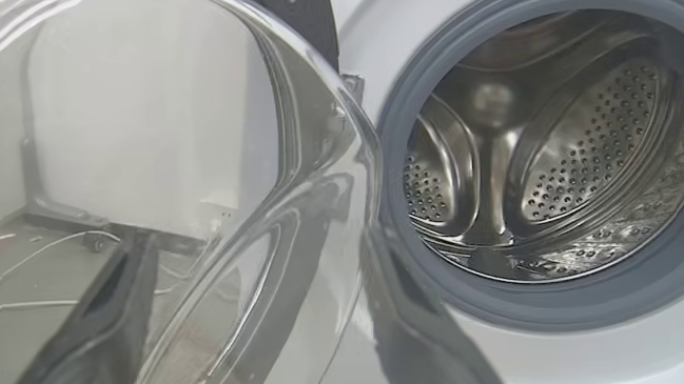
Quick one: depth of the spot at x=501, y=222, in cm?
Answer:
Approximately 95.3 cm.
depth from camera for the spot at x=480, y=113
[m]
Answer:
Approximately 0.880 m.
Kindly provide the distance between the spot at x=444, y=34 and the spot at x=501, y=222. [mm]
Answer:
Approximately 545 mm.
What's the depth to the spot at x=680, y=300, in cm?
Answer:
Approximately 53.9 cm.
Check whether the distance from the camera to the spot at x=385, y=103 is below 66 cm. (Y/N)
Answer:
Y.
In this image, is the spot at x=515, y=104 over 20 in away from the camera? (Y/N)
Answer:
Y.
